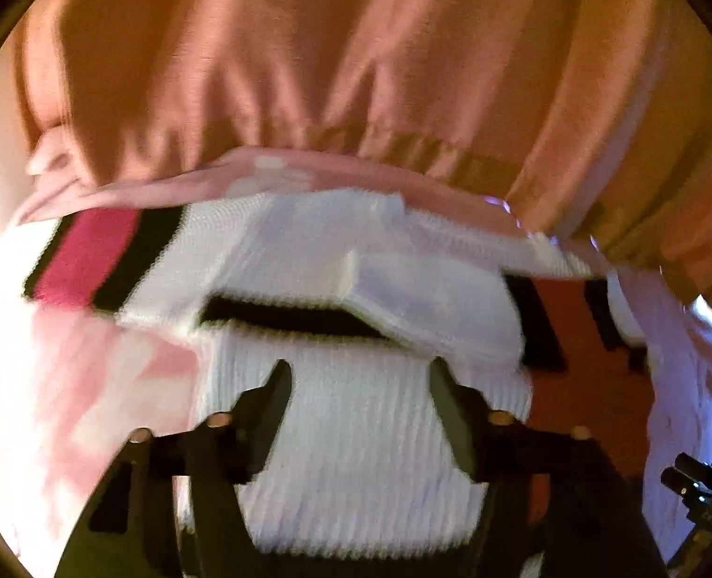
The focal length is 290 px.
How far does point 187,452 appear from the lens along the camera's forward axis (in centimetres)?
6.0

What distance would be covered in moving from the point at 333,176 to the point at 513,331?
27.2 centimetres

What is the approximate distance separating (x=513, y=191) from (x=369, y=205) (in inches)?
9.33

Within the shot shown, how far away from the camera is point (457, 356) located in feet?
0.717

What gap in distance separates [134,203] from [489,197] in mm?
487

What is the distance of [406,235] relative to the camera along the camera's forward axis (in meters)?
0.303

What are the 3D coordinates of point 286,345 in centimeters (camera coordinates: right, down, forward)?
(-4.9, 4.0, 19.9)

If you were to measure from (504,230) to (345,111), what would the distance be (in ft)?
0.850

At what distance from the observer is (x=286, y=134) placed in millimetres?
324

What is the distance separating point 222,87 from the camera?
0.240 m

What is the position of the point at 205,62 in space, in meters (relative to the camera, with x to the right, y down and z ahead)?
(-0.160, -0.239, 0.203)

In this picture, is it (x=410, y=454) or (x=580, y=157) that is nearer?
(x=410, y=454)

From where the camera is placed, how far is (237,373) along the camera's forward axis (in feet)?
0.583

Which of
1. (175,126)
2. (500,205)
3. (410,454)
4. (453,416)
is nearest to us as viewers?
(453,416)

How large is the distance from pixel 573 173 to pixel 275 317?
0.388 meters

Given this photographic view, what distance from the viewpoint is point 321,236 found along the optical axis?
278 millimetres

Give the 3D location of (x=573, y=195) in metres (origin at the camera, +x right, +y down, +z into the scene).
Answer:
(0.294, -0.127, 0.296)

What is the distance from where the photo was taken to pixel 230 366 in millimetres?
179

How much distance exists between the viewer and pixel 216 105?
0.260 m

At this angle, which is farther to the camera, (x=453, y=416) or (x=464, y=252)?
(x=464, y=252)

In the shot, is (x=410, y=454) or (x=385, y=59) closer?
(x=410, y=454)

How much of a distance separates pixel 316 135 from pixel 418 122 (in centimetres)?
13.0

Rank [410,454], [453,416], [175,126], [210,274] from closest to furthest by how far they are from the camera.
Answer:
1. [453,416]
2. [410,454]
3. [210,274]
4. [175,126]
